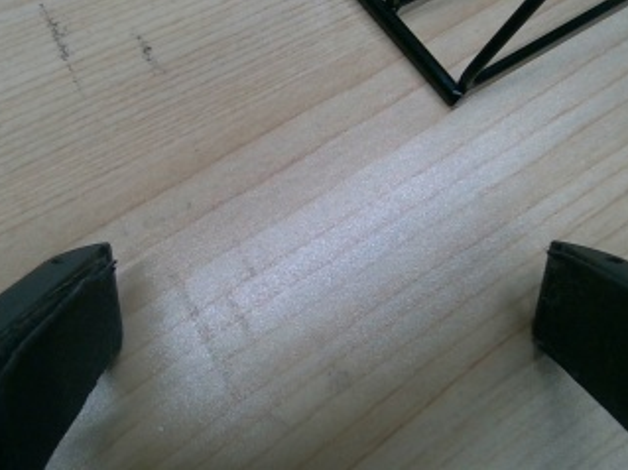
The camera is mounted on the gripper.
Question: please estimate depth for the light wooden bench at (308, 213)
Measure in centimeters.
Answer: That's 10.5 cm.

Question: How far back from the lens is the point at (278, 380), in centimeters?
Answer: 9.3 cm, roughly.

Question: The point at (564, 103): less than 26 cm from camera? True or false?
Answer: true

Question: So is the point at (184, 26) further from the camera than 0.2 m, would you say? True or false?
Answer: false

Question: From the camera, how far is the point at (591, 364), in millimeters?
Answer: Depth: 77 mm.

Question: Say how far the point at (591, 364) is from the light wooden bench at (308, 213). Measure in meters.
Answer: Around 0.063 m.

